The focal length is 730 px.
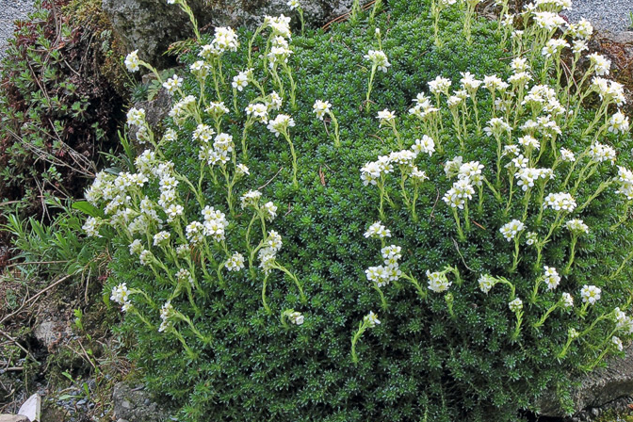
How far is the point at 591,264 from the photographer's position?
110 inches

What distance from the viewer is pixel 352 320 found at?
2814 millimetres

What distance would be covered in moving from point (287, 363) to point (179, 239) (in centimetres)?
70

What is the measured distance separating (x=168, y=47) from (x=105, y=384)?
209 centimetres

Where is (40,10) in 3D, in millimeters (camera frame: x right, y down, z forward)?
(-1959, -1422, 5246)

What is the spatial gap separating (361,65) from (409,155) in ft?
3.52

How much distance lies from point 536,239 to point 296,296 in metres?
0.93

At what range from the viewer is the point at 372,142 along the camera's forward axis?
3.24m

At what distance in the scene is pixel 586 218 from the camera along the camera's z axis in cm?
291

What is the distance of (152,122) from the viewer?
13.8ft

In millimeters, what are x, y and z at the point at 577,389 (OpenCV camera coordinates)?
(1075, 734, 2964)

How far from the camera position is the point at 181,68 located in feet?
14.4

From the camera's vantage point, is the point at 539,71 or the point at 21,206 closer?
the point at 539,71

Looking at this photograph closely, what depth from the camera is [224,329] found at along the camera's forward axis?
2.88 metres

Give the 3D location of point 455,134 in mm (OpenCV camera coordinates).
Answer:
(618, -341, 3211)

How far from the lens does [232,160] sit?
3281 millimetres

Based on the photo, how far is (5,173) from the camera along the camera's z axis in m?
4.77

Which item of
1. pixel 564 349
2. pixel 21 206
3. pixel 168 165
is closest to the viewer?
pixel 564 349

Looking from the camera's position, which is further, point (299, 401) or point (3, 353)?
point (3, 353)

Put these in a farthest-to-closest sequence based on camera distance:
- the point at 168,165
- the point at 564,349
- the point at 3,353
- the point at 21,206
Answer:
the point at 21,206, the point at 3,353, the point at 168,165, the point at 564,349

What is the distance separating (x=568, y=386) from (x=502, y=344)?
0.31 metres

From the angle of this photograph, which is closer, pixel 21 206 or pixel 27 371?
pixel 27 371

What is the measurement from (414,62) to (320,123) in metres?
0.58
